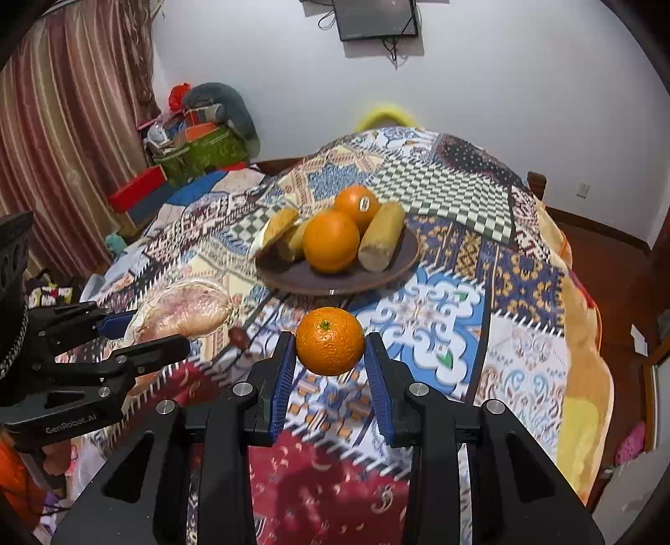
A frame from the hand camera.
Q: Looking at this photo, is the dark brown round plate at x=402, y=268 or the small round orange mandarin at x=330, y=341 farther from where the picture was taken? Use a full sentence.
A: Of the dark brown round plate at x=402, y=268 and the small round orange mandarin at x=330, y=341, the camera is farther from the dark brown round plate.
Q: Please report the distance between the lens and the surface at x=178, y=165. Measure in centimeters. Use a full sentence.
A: In this image, the depth of the surface at x=178, y=165 is roughly 138.5 centimetres.
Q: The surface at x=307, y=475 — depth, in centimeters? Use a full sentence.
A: The depth of the surface at x=307, y=475 is 13.9 centimetres.
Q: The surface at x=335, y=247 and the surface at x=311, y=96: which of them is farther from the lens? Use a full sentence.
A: Of the two, the surface at x=335, y=247 and the surface at x=311, y=96, the farther is the surface at x=311, y=96.
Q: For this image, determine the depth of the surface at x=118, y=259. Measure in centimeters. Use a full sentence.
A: In camera coordinates, the surface at x=118, y=259 has a depth of 75.3 centimetres.
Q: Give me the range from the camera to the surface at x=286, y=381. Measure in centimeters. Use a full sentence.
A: Seen from the camera, the surface at x=286, y=381 lies at a depth of 9.2 centimetres.
